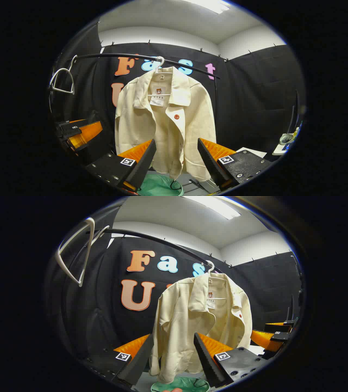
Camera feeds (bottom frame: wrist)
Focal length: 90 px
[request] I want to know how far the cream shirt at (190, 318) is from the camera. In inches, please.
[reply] 12.2
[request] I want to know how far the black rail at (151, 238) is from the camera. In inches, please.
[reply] 8.9
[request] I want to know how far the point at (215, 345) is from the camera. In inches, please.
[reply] 3.7
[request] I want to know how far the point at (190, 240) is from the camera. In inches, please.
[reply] 69.4
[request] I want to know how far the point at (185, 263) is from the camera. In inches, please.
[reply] 39.8
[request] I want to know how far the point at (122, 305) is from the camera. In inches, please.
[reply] 27.8
